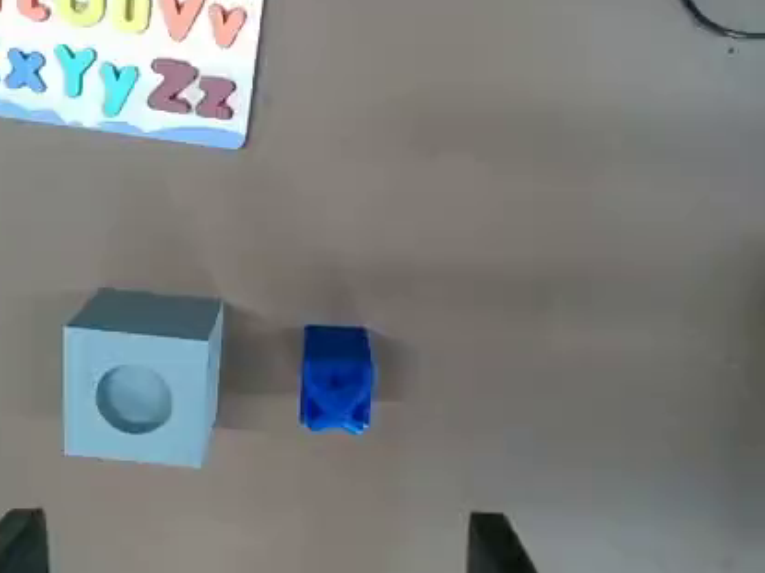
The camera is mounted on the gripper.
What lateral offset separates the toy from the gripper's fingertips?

Right by 2.5 cm.

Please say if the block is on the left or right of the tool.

Left.

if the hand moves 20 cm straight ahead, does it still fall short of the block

Yep.

